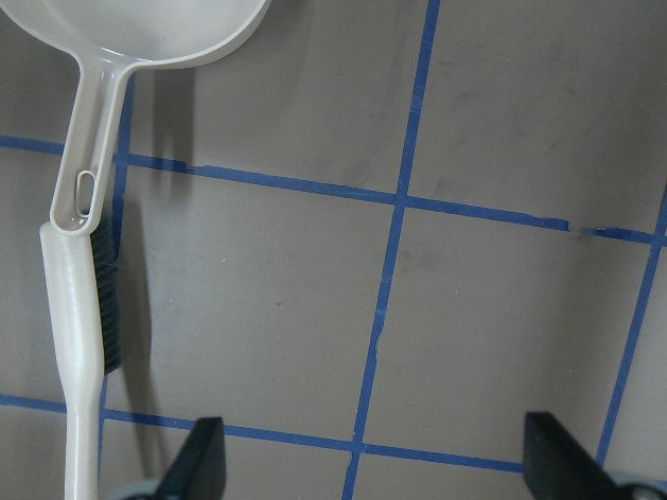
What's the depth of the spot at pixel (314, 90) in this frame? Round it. approximately 42 cm
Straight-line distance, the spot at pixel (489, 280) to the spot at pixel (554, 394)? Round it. approximately 13 cm
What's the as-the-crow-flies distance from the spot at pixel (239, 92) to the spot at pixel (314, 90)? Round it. approximately 6 cm
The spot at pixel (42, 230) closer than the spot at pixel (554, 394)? yes
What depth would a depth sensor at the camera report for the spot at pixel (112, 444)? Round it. approximately 47 cm
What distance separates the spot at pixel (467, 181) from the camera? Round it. approximately 43 cm
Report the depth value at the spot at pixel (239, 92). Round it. approximately 42 cm
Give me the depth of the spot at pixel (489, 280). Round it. approximately 44 cm
